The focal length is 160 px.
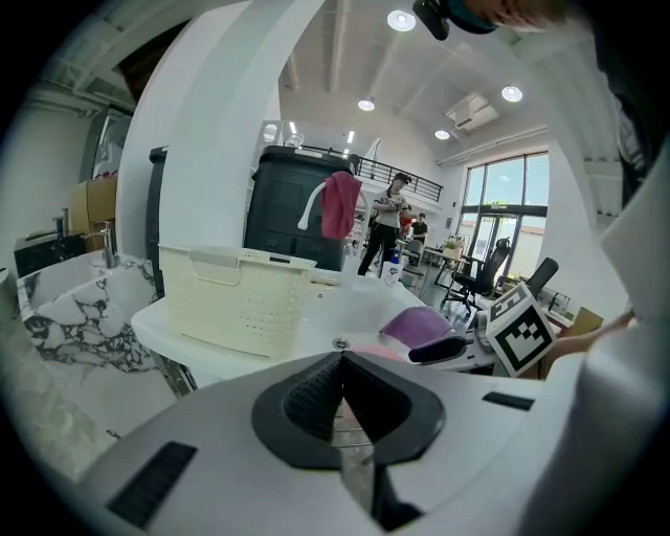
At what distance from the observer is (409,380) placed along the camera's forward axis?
2.43 inches

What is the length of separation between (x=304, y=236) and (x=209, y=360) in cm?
68.7

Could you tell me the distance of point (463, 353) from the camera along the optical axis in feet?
0.515

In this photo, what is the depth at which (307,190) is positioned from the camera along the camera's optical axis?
0.717 m

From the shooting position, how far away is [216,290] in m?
0.175

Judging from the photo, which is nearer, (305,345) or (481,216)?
(305,345)

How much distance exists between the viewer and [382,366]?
7.9 centimetres

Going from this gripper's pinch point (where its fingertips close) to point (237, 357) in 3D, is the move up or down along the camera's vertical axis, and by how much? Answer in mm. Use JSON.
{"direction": "down", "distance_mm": 72}

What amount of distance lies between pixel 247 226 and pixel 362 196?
621 mm

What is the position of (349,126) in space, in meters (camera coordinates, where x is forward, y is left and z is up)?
(4.173, -0.377, 4.896)

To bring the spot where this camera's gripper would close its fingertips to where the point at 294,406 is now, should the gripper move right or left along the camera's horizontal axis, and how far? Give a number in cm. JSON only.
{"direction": "left", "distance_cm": 2.7}

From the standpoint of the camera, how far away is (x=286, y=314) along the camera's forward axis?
0.645 feet

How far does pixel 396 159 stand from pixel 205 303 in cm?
640.3

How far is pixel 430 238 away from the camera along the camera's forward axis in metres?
5.681

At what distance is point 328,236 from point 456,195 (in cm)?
646.1

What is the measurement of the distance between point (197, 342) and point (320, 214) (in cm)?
72.2

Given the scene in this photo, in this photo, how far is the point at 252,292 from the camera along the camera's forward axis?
7.21 inches

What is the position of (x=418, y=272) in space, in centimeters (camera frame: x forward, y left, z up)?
(151.9, -82.4, -0.8)

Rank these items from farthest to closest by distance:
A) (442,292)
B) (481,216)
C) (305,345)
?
(481,216) > (442,292) > (305,345)

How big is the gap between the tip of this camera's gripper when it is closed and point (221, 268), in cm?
17.3

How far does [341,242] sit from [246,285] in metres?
0.730

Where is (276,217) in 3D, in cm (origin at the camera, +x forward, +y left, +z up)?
(73.5, 30.4, 27.3)

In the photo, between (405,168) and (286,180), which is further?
(405,168)

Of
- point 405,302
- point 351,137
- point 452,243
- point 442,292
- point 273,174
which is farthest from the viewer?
point 351,137

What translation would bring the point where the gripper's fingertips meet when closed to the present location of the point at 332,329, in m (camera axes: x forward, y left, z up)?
(0.425, 0.027, -0.148)

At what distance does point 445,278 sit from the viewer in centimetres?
281.2

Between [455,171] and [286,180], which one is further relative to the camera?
[455,171]
